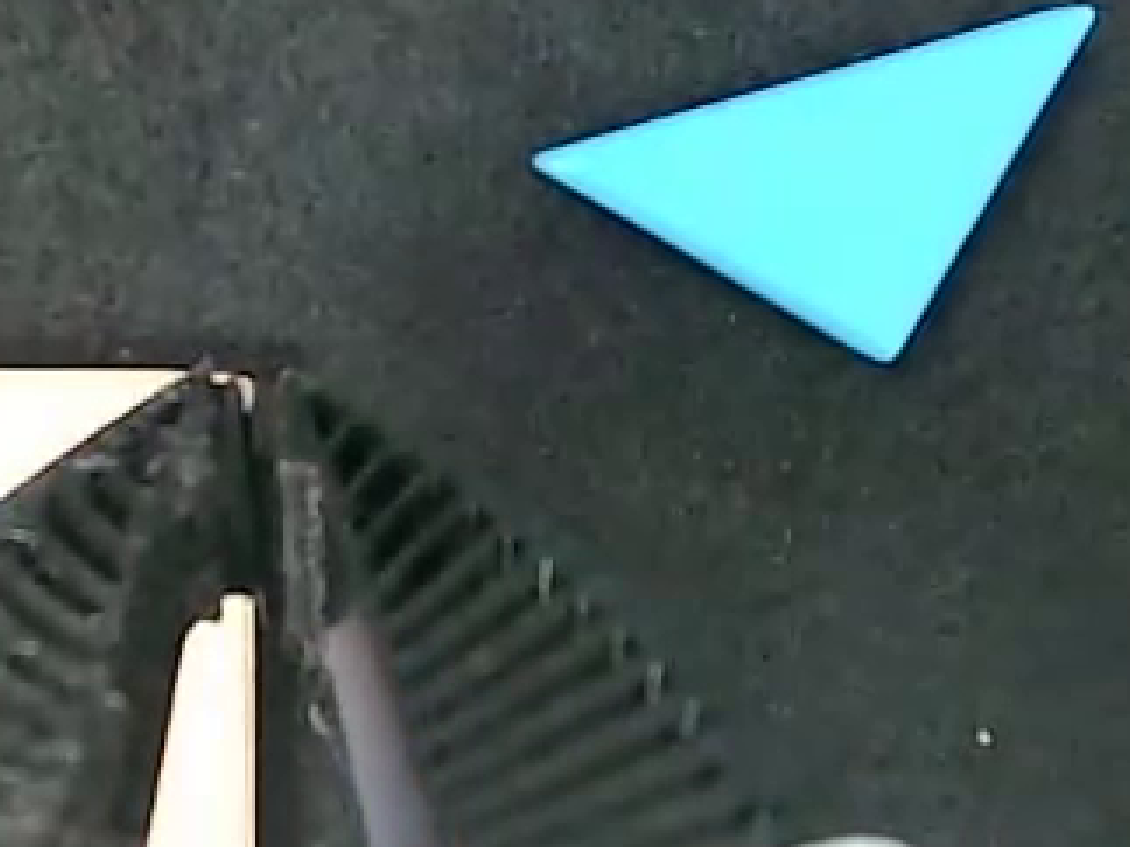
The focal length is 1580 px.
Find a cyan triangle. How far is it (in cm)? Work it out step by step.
Position in the image: (834, 176)
Endpoints: (810, 76), (891, 362)
Apparent size = √((891 − 810)² + (362 − 76)²) = 297 px
Real size ≈ 2.6 cm
Depth = focal length × real size ÷ apparent size = 1580 × 2.6 ÷ 297 = 13.8 cm
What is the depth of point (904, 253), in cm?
13.6
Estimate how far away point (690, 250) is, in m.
0.139
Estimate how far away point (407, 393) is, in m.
0.144
